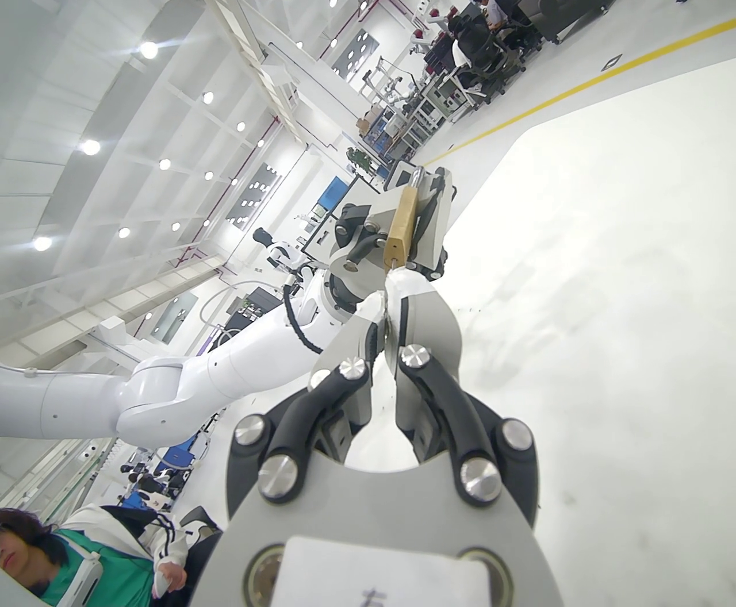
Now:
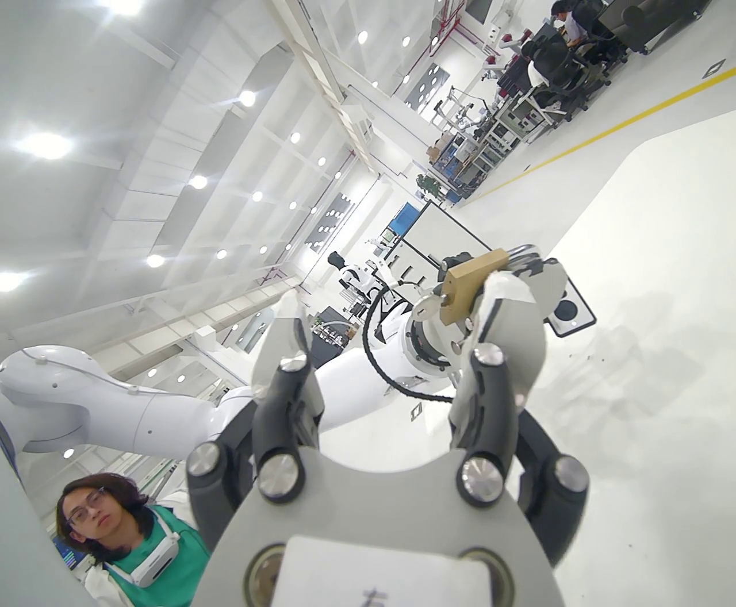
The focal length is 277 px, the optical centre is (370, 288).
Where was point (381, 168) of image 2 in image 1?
[309, 138]
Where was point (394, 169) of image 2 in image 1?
[323, 140]
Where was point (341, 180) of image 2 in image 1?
[265, 149]
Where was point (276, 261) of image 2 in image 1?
[193, 239]
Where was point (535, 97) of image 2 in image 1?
[459, 77]
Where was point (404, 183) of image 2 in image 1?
[334, 156]
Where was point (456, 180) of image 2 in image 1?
[386, 155]
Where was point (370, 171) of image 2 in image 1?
[297, 140]
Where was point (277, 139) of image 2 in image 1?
[186, 98]
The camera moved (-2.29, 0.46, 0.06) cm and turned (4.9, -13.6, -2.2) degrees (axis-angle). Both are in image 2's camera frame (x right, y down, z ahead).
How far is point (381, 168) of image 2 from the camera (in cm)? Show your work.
In image 1: (309, 138)
Lens distortion: small
With the camera's turn undone = (309, 138) rotated by (-4.9, 13.6, 2.2) degrees = (382, 169)
Disparity in x = 382 − 381 = 1 px, too small to triangulate
Estimated depth ≈ 554.1 cm
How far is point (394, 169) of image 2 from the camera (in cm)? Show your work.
In image 1: (323, 140)
Lens distortion: small
With the camera's turn undone = (323, 140) rotated by (-4.9, 13.6, 2.2) degrees = (395, 170)
Disparity in x = 395 − 394 = 1 px, too small to triangulate
Estimated depth ≈ 548.0 cm
